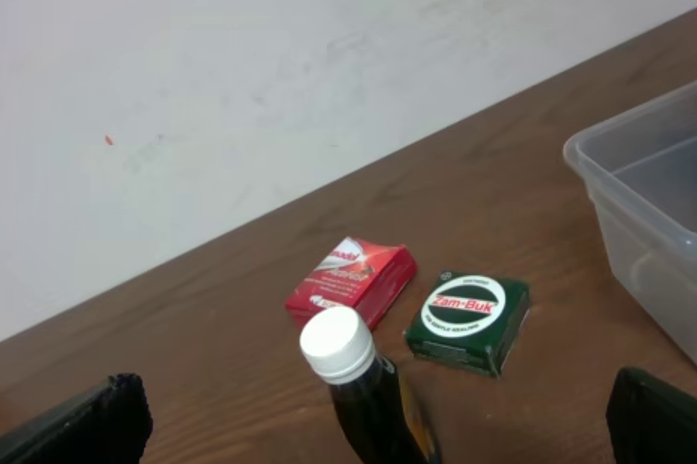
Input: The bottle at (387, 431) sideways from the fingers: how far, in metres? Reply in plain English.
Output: Best guess: 0.011 m right.
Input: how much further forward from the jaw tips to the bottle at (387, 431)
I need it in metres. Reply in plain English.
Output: Something like 0.088 m.
